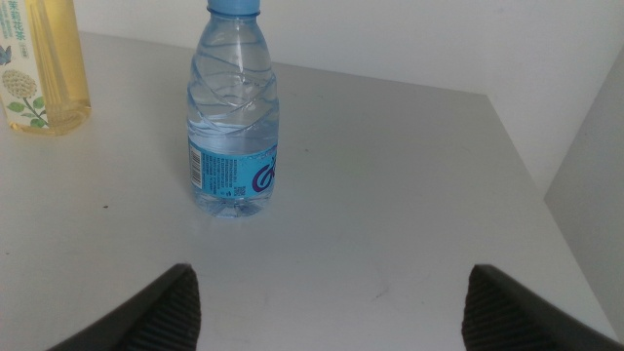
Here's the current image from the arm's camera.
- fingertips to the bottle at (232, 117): 200mm
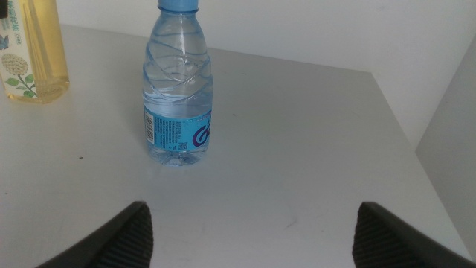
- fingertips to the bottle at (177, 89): 200mm
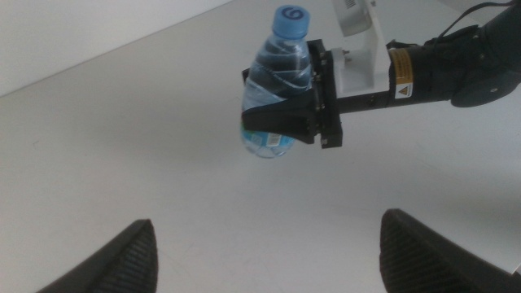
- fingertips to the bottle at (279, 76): 233mm
